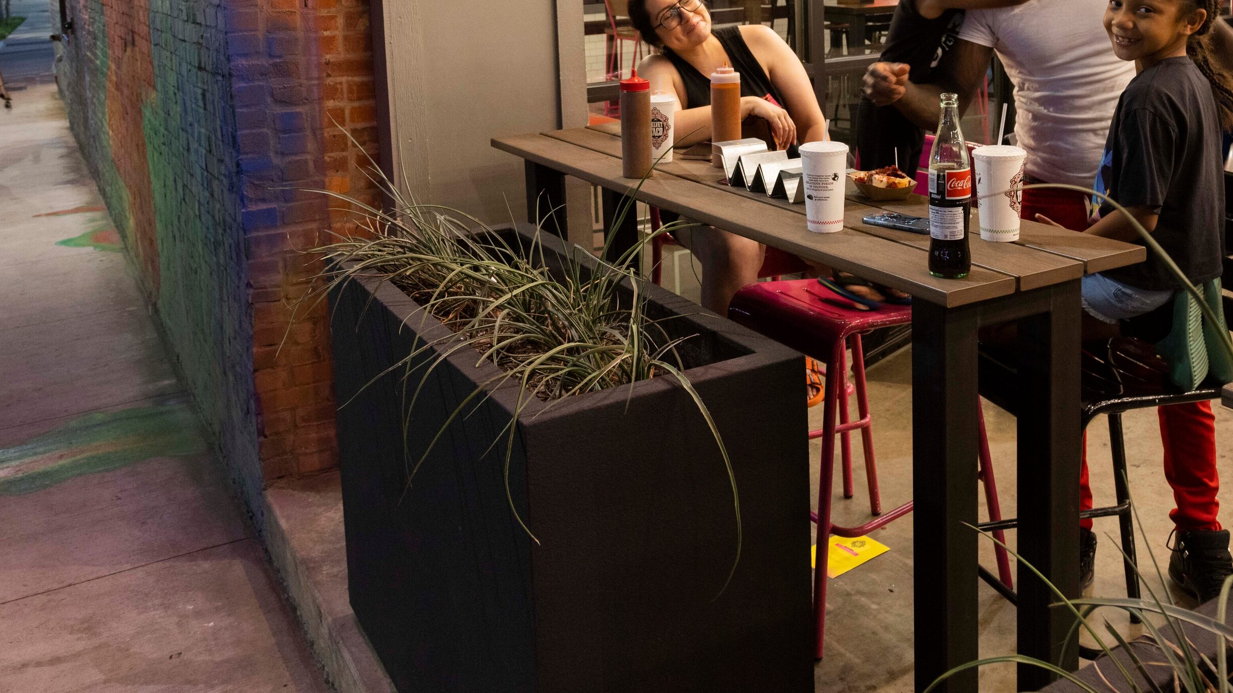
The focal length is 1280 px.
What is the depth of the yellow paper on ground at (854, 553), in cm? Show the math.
Edge pixels: (828, 549), (889, 549)
True size ≈ 16.4 cm
Apparent size = 889 − 828 = 61 px
Distance from the camera = focal length × true size ÷ apparent size = 1280 × 16.4 ÷ 61 = 344.1 cm
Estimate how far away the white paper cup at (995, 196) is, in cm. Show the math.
Edge pixels: (999, 144), (999, 241)
True size ≈ 18.1 cm
Apparent size = 241 − 144 = 97 px
Distance from the camera = focal length × true size ÷ apparent size = 1280 × 18.1 ÷ 97 = 238.8 cm
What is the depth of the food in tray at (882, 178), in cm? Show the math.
Edge pixels: (855, 182), (913, 178)
True size ≈ 12.6 cm
Apparent size = √((913 − 855)² + (182 − 178)²) = 58 px
Distance from the camera = focal length × true size ÷ apparent size = 1280 × 12.6 ÷ 58 = 278.1 cm
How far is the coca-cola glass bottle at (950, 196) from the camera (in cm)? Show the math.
Edge pixels: (950, 93), (950, 278)
True size ≈ 31.4 cm
Apparent size = 278 − 93 = 185 px
Distance from the camera = focal length × true size ÷ apparent size = 1280 × 31.4 ÷ 185 = 217.3 cm
